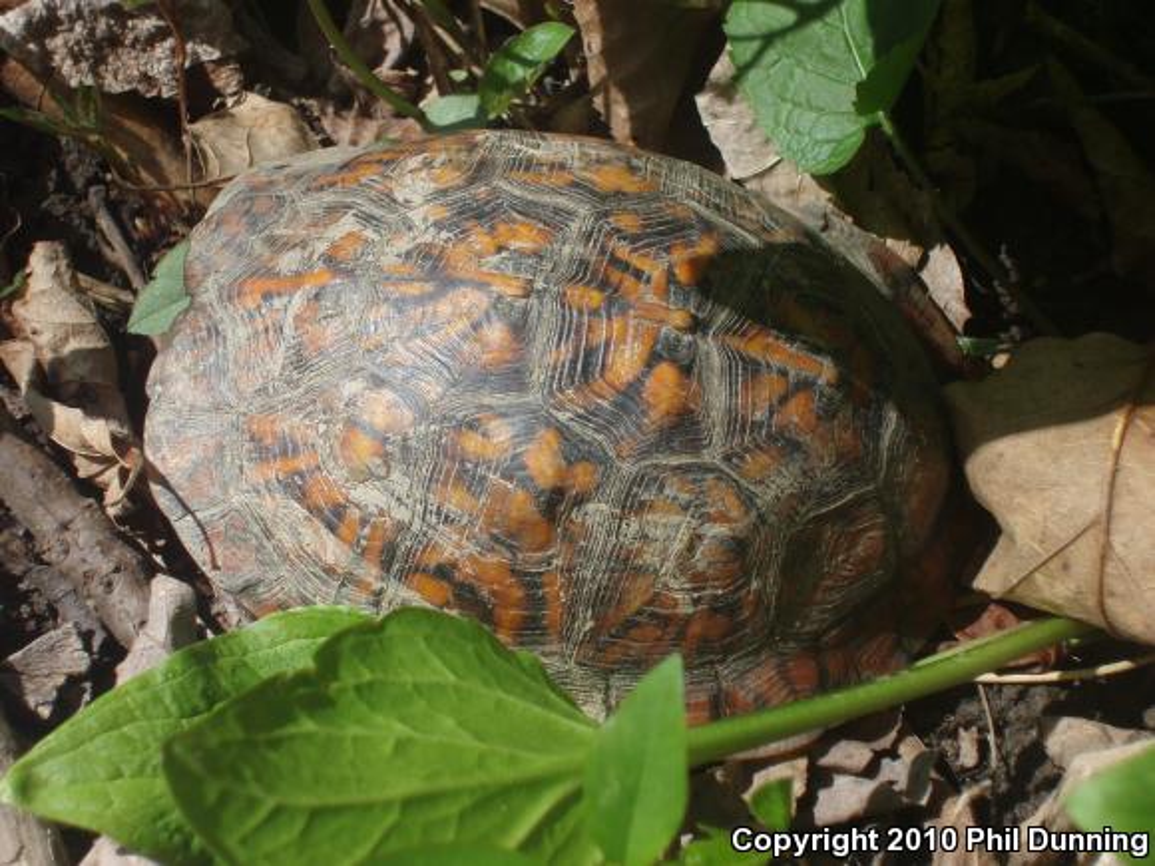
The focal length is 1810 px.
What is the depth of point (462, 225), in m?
0.303
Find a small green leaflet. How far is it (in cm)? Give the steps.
Location: (162, 295)
Opposite edges: (142, 333), (188, 241)
Apparent span = √((188 - 142)² + (333 - 241)²) = 103 px
Physical span ≈ 1.9 cm
Depth = focal length × physical span / apparent span = 1810 × 1.9 / 103 = 33.4 cm
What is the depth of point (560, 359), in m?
0.291
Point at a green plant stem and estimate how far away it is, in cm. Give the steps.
Location: (877, 689)
Opposite edges: (690, 753), (1088, 626)
Apparent span = √((1088 - 690)² + (753 - 626)²) = 418 px
Physical span ≈ 6.1 cm
Depth = focal length × physical span / apparent span = 1810 × 6.1 / 418 = 26.4 cm
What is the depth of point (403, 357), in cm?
29.4
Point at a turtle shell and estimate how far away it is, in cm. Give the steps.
Location: (548, 413)
Opposite edges: (178, 323), (936, 508)
Apparent span = √((936 - 178)² + (508 - 323)²) = 780 px
Physical span ≈ 13.0 cm
Depth = focal length × physical span / apparent span = 1810 × 13.0 / 780 = 30.2 cm
